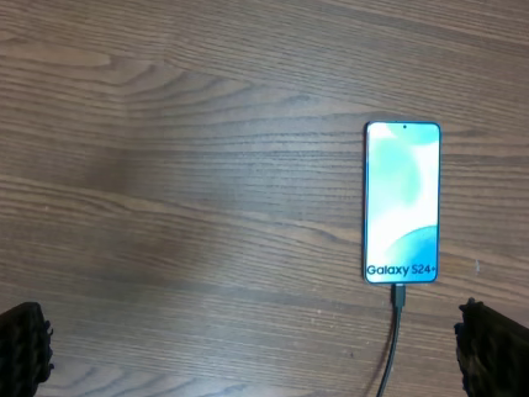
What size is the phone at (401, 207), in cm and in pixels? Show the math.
True size ≈ 15.7 cm
Edges: (400, 283), (403, 122)
Size in pixels = √((403 - 400)² + (283 - 122)²) = 161 px
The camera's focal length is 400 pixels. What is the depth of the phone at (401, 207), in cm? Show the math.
Depth = focal length × true size / size in pixels = 400 × 15.7 / 161 = 39.0 cm
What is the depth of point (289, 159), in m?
0.38
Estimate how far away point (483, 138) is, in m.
0.41
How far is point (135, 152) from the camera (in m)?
0.37
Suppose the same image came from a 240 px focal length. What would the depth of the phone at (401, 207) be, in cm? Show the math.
Depth = focal length × true size / size in pixels = 240 × 15.7 / 161 = 23.4 cm
